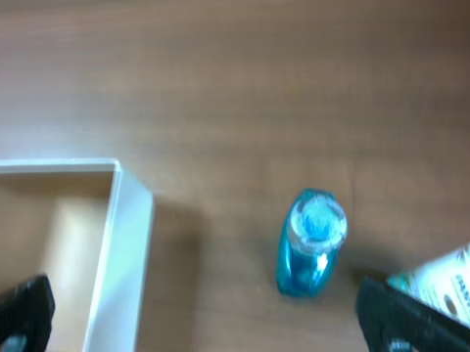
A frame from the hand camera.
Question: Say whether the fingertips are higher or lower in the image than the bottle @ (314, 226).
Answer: lower

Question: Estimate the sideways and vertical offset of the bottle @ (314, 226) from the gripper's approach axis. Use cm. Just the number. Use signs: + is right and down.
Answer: +5.9, +3.2

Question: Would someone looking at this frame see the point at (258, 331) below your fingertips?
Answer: yes

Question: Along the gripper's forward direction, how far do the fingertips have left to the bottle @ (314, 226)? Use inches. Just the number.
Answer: 3.3

